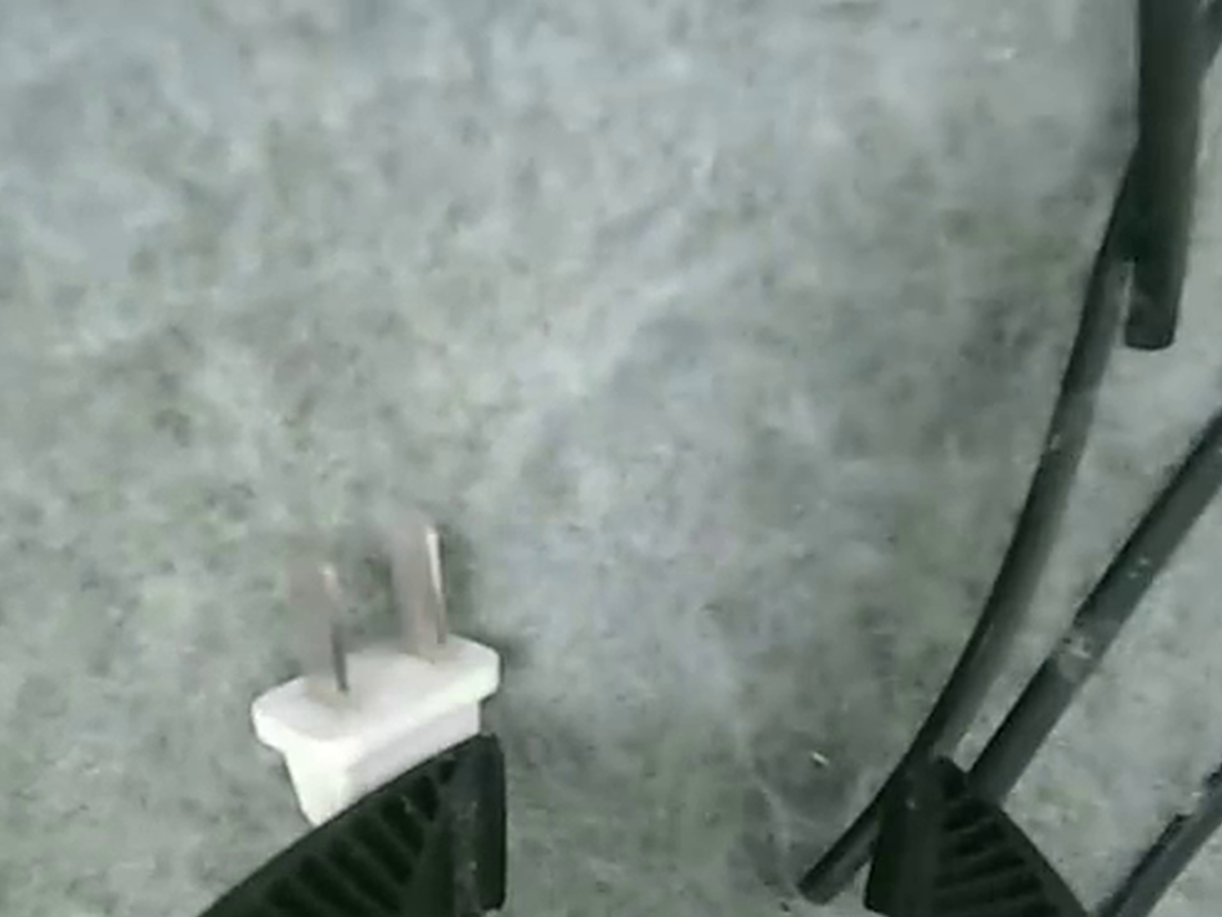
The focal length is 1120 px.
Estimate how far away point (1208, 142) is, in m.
0.135
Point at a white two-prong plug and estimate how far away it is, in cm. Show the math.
Position in the image: (376, 707)
Opposite edges: (253, 729), (445, 618)
Span in pixels = √((445 − 253)² + (729 − 618)²) = 222 px
Actual span ≈ 2.4 cm
Depth = focal length × actual span / span in pixels = 1120 × 2.4 / 222 = 12.1 cm
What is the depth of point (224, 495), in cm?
11.6
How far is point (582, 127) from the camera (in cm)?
11.5
